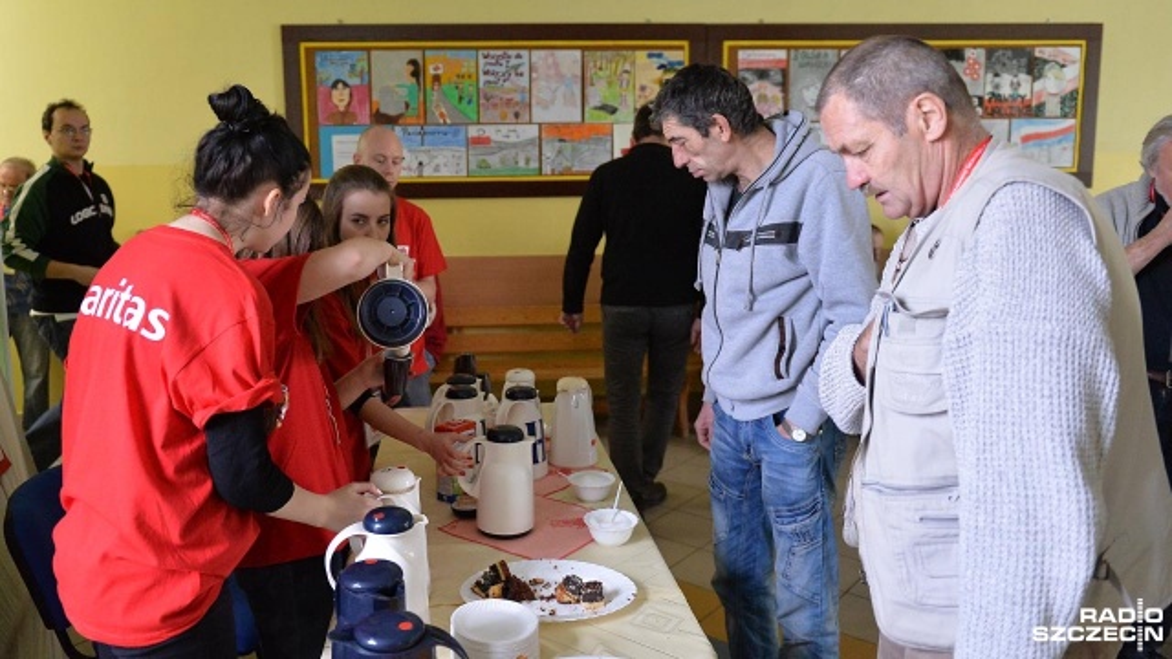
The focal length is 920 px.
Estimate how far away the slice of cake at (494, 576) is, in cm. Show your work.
Edge pixels: (473, 583), (510, 583)
Physical size ≈ 6.2 cm
Size in the image = 510 - 473 = 37 px
Depth = focal length * physical size / size in the image = 920 * 6.2 / 37 = 154.2 cm
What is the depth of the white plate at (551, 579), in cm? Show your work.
Edge pixels: (459, 590), (638, 590)
Physical size ≈ 30.3 cm
Size in the image = 638 - 459 = 179 px
Depth = focal length * physical size / size in the image = 920 * 30.3 / 179 = 155.7 cm
